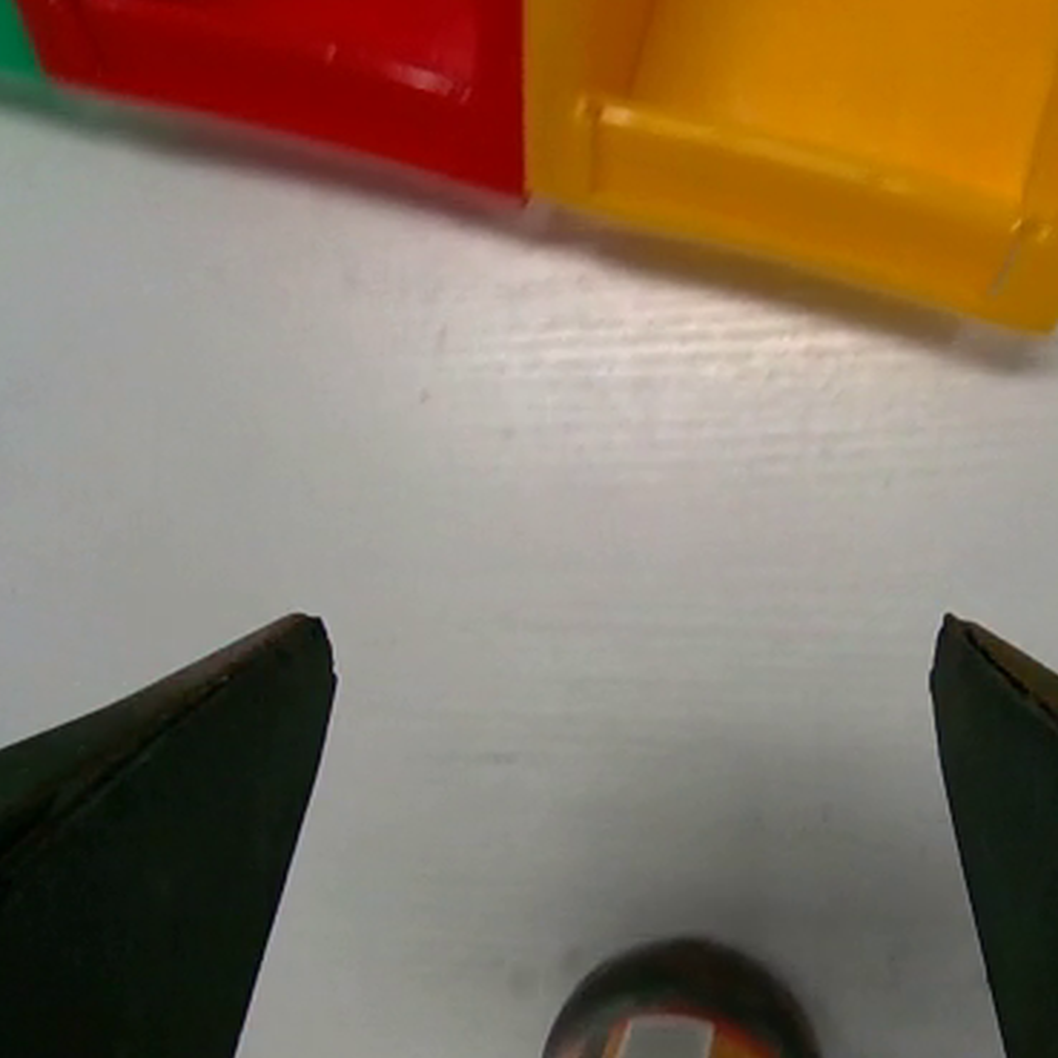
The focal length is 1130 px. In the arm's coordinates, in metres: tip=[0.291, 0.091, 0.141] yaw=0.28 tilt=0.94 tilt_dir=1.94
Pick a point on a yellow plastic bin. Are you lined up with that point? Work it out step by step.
Yellow plastic bin: pixel (884, 50)
Going straight down, the gripper lands at: (713, 613)
Gap right in the image: about 0.040 m
Gap up in the image: about 0.137 m
Image right, in the arm's axes = (cos(yaw), sin(yaw)) = (cos(0.28), sin(0.28)) = (0.961, 0.276)
Image up, in the arm's axes = (-sin(yaw), cos(yaw)) = (-0.276, 0.961)
Move = gap right * image right + gap up * image up = 0.040 * (0.961, 0.276) + 0.137 * (-0.276, 0.961) = (0.001, 0.143) m
Goal = tip + move = (0.291, 0.091) + (0.001, 0.143) = (0.292, 0.234) m
Distance to move = sqrt(0.001^2 + 0.143^2) = 0.143 m
Lined up (within 0.02 m)? 0.143 >= 0.02, so no
